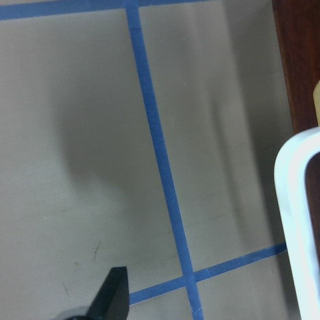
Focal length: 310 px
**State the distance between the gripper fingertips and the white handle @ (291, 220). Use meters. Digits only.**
0.046

